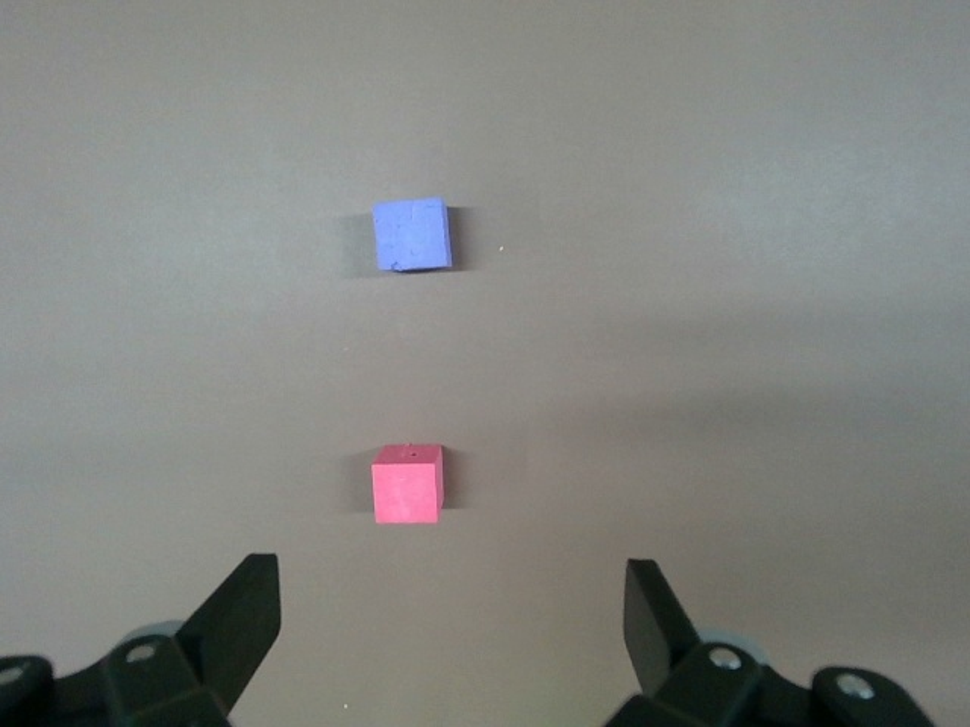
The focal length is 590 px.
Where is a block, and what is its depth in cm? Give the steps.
Location: (405, 470)
Opposite edges: (406, 444), (408, 521)
Size in pixels = √((408 - 406)² + (521 - 444)²) = 77 px
Physical size ≈ 7.7 cm
Depth = focal length · physical size / size in pixels = 590 · 7.7 / 77 = 59.0 cm
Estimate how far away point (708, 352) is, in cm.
58.5
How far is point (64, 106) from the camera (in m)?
0.558
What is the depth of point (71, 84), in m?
0.555
